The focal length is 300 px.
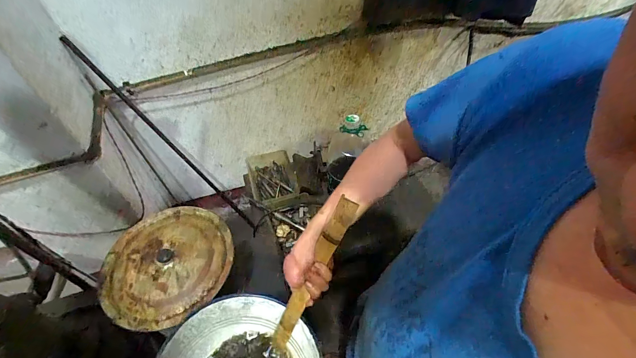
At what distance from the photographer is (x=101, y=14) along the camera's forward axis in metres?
0.816

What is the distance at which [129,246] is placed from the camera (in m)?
0.632

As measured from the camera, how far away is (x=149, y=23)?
0.867 m

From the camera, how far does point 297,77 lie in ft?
3.926

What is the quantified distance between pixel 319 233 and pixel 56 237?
3.558 feet

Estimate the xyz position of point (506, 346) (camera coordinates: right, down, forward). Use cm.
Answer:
(12.4, 11.0, 19.7)

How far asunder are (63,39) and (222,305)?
85.0 cm

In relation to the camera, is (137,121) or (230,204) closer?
(137,121)

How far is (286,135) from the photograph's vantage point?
4.611ft

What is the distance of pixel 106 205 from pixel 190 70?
20.96 inches

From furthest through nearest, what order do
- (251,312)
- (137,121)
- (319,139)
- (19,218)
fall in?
(319,139) → (137,121) → (19,218) → (251,312)

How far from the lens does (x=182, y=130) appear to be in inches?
46.12

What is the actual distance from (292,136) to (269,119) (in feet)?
0.507

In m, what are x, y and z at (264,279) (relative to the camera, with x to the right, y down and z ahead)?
(-0.141, 0.263, 0.782)

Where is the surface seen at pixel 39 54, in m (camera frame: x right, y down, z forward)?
(-0.660, -0.294, 0.709)

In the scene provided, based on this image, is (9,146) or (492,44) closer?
(9,146)

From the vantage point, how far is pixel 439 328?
0.263m

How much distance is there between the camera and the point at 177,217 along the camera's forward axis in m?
0.682

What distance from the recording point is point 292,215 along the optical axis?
1125 mm

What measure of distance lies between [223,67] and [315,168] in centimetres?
51.6

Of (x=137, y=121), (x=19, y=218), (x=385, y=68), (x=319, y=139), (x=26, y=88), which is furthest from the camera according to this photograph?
(x=319, y=139)

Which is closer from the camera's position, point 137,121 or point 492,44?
point 137,121

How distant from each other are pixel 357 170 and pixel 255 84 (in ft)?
2.599
